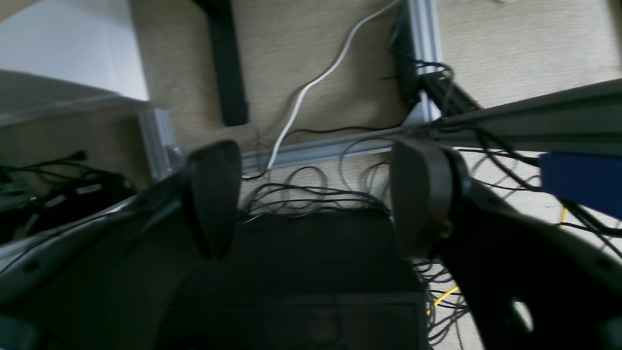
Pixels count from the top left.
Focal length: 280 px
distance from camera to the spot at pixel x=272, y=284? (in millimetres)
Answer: 439 mm
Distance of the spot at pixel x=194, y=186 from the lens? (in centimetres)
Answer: 8.3 cm
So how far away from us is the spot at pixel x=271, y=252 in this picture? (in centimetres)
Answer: 56.3 cm
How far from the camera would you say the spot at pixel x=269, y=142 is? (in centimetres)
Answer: 90.7 cm
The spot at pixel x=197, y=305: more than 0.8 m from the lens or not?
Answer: nope
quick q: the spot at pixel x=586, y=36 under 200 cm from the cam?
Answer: yep
